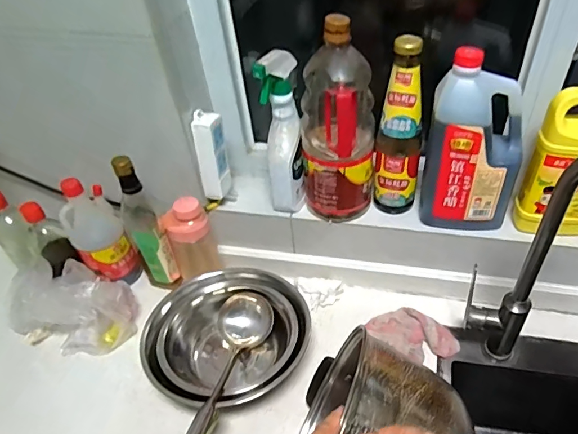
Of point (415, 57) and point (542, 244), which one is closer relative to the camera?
point (542, 244)

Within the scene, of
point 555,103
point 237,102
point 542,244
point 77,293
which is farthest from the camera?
point 237,102

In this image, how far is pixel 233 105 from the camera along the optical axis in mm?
785

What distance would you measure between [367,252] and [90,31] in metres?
0.660

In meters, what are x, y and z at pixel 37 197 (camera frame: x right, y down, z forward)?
(-0.480, -0.027, 0.956)

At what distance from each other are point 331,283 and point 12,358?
518 millimetres

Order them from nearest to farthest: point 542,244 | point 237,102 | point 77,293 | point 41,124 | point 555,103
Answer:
point 542,244 < point 555,103 < point 77,293 < point 237,102 < point 41,124

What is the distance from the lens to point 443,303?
0.752 metres

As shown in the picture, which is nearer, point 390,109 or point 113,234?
point 390,109

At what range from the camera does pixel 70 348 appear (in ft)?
2.429

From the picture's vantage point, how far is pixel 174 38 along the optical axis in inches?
29.00

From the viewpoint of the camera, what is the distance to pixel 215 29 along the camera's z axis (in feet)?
2.355

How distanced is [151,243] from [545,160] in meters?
0.636

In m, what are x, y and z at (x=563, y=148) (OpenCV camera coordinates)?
(0.374, -0.092, 0.587)

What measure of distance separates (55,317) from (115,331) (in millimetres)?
84

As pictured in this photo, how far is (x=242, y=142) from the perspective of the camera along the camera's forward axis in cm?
81.9

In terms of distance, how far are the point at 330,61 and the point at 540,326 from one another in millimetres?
550

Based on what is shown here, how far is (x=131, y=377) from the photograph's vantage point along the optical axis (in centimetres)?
70.2

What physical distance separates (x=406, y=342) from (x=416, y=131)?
322 mm

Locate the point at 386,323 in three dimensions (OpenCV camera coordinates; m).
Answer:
(0.162, 0.176, 0.704)

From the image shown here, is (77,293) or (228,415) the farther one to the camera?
(77,293)

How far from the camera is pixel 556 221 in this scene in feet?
1.635

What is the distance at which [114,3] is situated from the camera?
954 millimetres
